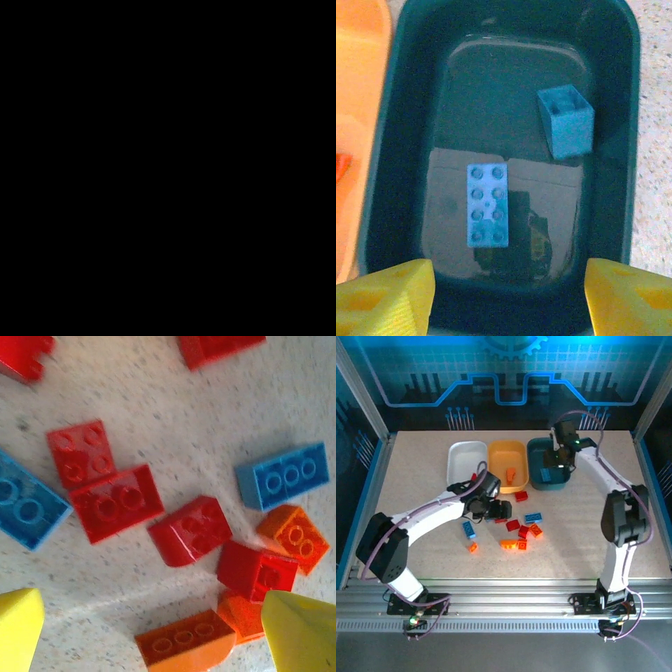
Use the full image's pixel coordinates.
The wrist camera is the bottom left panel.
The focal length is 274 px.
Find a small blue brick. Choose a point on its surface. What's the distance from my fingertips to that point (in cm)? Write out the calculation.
Where the fingertips would meet: pixel (152, 603), depth ≈ 9.3 cm
Small blue brick: pixel (283, 476), depth ≈ 18.8 cm
Forward = object depth - fingertip depth = 18.8 - 9.3 = 9.5 cm
Right of the fingertips ≈ 9.3 cm
Down from the fingertips ≈ -5.3 cm
Straight-line distance = √(forward² + right² + down²) = √(9.5² + 9.3² + (-5.3)²) = 14.3 cm
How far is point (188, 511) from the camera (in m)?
0.178
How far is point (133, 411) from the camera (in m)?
0.173
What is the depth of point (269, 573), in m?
0.174
